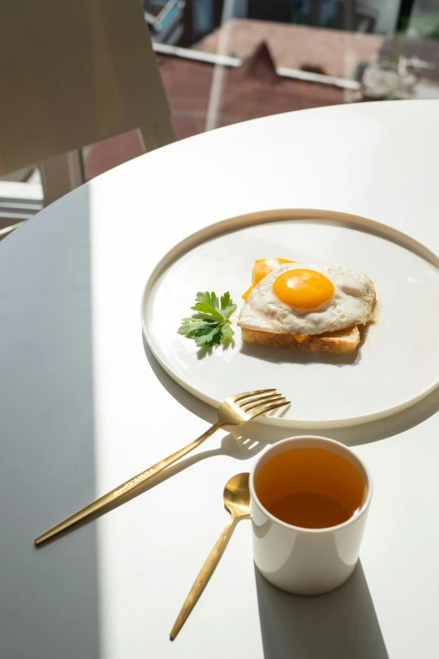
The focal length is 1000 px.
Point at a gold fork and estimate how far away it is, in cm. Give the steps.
Location: (225, 417)
Endpoints: (36, 545), (273, 391)
Size in the image = sqrt((273 - 36)**2 + (545 - 391)**2) = 283 px
True size ~ 20.7 cm
Distance from the camera = focal length * true size / size in the image = 1000 * 20.7 / 283 = 73.1 cm
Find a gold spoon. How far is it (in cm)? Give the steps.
Location: (207, 571)
Endpoints: (171, 640), (247, 473)
Size in the image = sqrt((247 - 171)**2 + (640 - 473)**2) = 183 px
True size ~ 12.4 cm
Distance from the camera = focal length * true size / size in the image = 1000 * 12.4 / 183 = 67.8 cm
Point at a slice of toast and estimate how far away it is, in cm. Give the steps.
Location: (309, 342)
Endpoints: (242, 338), (359, 342)
Size in the image = sqrt((359 - 242)**2 + (342 - 338)**2) = 117 px
True size ~ 9.3 cm
Distance from the camera = focal length * true size / size in the image = 1000 * 9.3 / 117 = 79.5 cm
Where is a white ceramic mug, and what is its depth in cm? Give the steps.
Location: (304, 544)
Endpoints: (302, 593), (315, 437)
Size in the image = sqrt((315 - 302)**2 + (593 - 437)**2) = 157 px
True size ~ 9.7 cm
Distance from the camera = focal length * true size / size in the image = 1000 * 9.7 / 157 = 61.8 cm
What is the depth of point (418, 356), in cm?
77.6
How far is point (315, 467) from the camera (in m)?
0.646
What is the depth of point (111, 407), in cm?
75.8
